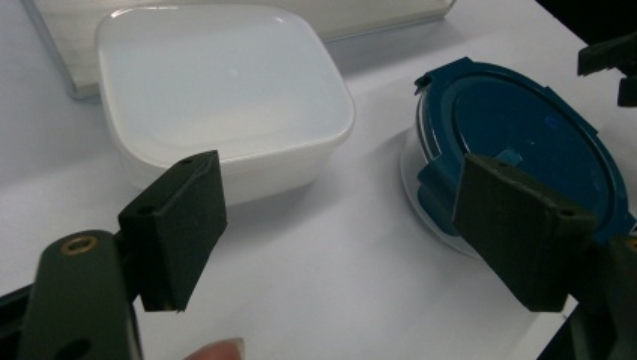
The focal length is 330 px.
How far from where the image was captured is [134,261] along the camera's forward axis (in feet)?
0.236

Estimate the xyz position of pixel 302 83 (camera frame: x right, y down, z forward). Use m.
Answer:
(-0.009, -0.055, 0.186)

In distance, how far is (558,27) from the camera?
49.2 centimetres

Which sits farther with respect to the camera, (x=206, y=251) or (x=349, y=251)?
(x=349, y=251)

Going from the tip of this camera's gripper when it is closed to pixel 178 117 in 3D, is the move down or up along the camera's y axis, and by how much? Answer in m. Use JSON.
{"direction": "up", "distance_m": 0.025}

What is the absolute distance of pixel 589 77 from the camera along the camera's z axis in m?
0.443

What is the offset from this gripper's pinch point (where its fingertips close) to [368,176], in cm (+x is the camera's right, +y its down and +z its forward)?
(3.3, 0.2, 14.0)

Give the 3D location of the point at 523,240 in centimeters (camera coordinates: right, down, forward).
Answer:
(5.1, 1.5, 8.0)

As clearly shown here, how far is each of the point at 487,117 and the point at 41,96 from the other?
11.23 inches

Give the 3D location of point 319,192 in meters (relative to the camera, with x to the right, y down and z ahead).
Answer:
(0.000, 0.009, 0.228)

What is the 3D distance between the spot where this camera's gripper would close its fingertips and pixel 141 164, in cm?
8.5

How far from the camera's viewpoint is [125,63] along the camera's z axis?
158 mm

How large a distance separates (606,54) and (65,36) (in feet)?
1.391

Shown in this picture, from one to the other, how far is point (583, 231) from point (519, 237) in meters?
0.013

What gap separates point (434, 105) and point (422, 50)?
0.596ft

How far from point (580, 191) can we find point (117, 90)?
268 mm

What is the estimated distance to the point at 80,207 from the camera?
7.01 inches

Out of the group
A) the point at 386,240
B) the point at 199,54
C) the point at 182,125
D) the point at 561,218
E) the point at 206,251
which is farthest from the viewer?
the point at 386,240

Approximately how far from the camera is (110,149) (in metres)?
0.200

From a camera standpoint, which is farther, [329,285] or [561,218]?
[329,285]

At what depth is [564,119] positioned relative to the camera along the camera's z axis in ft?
0.784

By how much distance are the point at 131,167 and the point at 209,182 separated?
0.069 meters

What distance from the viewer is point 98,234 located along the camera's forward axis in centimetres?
7.2

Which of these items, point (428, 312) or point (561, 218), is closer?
point (561, 218)

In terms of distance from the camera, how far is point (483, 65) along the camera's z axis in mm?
243

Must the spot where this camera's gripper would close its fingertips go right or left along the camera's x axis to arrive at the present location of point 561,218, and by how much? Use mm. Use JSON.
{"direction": "right", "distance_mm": 49}

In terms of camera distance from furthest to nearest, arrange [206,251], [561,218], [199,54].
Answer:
[199,54] > [206,251] > [561,218]
